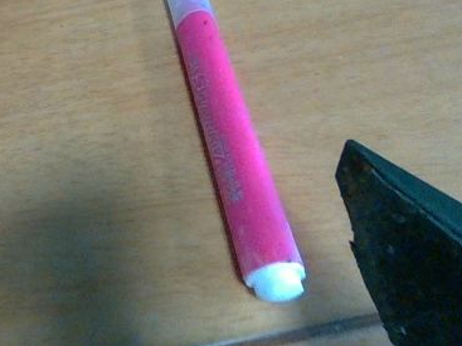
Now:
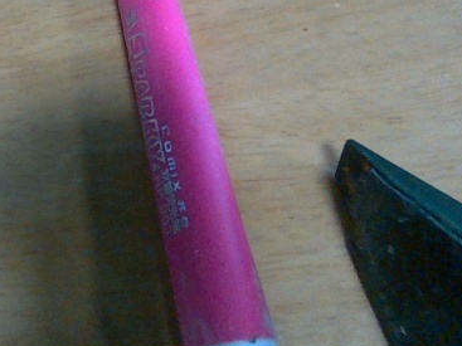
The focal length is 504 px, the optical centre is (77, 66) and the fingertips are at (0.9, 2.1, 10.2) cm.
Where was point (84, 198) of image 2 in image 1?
[166, 185]
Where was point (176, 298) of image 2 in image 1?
[236, 243]
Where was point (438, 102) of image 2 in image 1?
[413, 125]
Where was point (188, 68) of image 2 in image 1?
[237, 97]
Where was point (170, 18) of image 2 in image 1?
[222, 63]
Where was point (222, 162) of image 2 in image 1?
[263, 158]
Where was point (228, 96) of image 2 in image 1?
[263, 119]
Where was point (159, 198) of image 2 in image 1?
[221, 181]
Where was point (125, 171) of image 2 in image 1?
[193, 168]
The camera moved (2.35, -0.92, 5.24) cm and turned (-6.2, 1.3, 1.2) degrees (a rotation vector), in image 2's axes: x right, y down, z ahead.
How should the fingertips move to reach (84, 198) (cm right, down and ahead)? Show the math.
Same point in image 1: (166, 185)
Lens distortion: small
Without the rotation = (166, 185) rotated by (6.2, -1.3, -1.2) degrees = (155, 127)
Shift in x = 155 - 84 = 71 px
Pixels from centre = 155 - 77 = 78 px
Depth = (focal length · move right - pixels from centre · move ahead) / shift = (504 · 2.35 - 78 · 5.24) / 71 = (1184.4 - 408.72) / 71 = 775.68 / 71 = 10.9 cm
Right of the camera = (x - centre x) · depth / focal length = (84 - 77) · 10.9 / 504 = 0.2 cm
Down from the camera = (y - centre y) · depth / focal length = (198 - 66) · 10.9 / 504 = 2.9 cm
From the fingertips = (right, down, depth) - fingertips = (0.2, 2.9, 10.9) - (0.9, 2.1, 10.2) = (-0.7, 0.8, 0.7) cm
Would closing now pinch that exact spot? maybe
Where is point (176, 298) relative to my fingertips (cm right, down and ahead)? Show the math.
Same point in image 1: (236, 243)
Lens distortion: small
Without the rotation = (236, 243) rotated by (6.2, -1.3, -1.2) degrees = (222, 180)
Shift in y = 180 - 298 = -118 px
Pixels from centre = 180 - 66 = 114 px
Depth = (focal length · move down - pixels from centre · move ahead) / shift = (504 · (-0.92) - 114 · 5.24) / (-118) = (-463.68 - 597.36) / (-118) = -1061.04 / (-118) = 9.0 cm
Right of the camera = (x - centre x) · depth / focal length = (176 - 77) · 9.0 / 504 = 1.8 cm
Down from the camera = (y - centre y) · depth / focal length = (298 - 66) · 9.0 / 504 = 4.1 cm
From the fingertips = (right, down, depth) - fingertips = (1.8, 4.1, 9.0) - (0.9, 2.1, 10.2) = (0.9, 2.0, -1.2) cm
Would closing now pinch that exact spot? maybe
